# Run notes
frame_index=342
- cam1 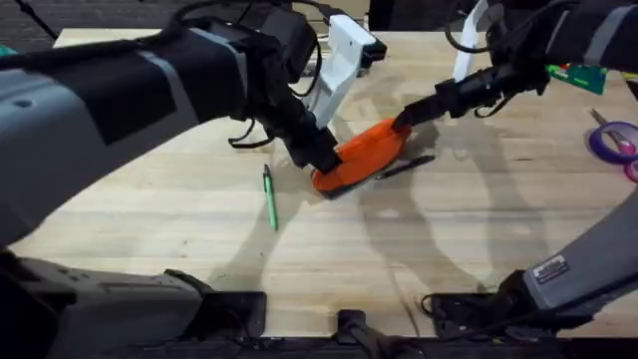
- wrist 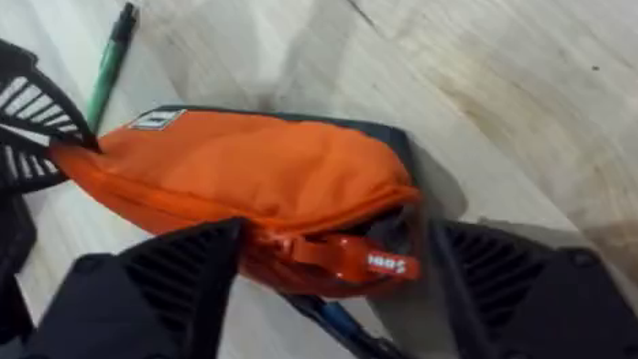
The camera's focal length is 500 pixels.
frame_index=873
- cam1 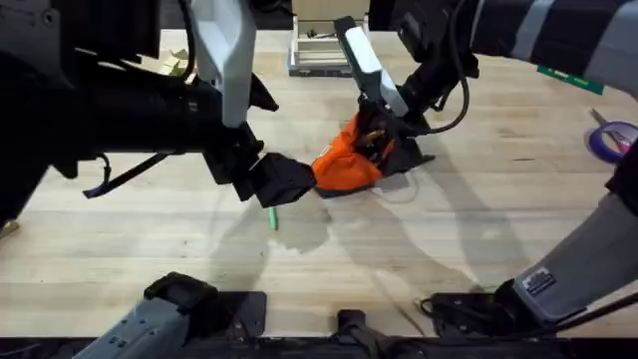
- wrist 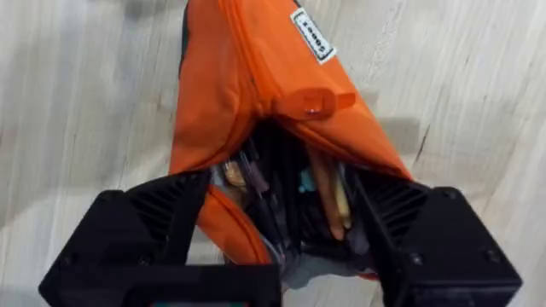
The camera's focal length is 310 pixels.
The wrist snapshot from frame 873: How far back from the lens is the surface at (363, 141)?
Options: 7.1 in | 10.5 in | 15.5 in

7.1 in

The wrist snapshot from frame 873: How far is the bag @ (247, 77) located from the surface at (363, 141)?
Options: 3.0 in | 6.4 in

3.0 in

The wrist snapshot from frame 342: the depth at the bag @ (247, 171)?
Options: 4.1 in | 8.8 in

8.8 in

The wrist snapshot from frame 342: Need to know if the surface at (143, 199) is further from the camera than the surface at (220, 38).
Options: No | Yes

No

